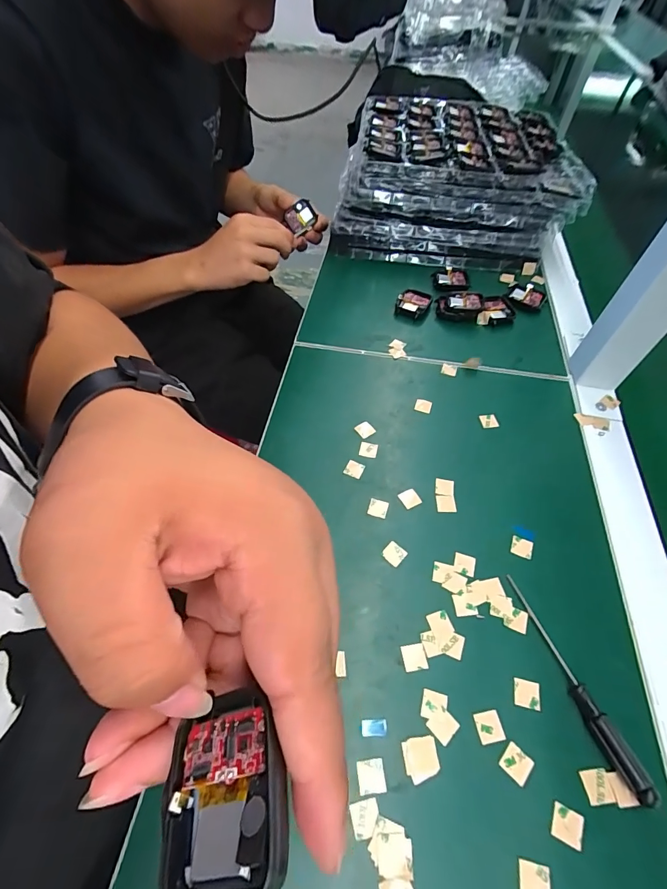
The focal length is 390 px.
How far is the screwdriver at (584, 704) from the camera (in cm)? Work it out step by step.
Opposite edges: (507, 581), (659, 800)
True span parallel to the image plane ≈ 17.2 cm
Span in pixels = √((659 − 507)² + (800 − 581)²) = 267 px
Depth = focal length × true span ÷ span in pixels = 390 × 17.2 ÷ 267 = 25.1 cm
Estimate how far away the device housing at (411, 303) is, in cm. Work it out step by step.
Opposite edges: (396, 300), (429, 310)
True span parallel to the image plane ≈ 4.2 cm
Span in pixels = √((429 − 396)² + (310 − 300)²) = 34 px
Depth = focal length × true span ÷ span in pixels = 390 × 4.2 ÷ 34 = 48.2 cm
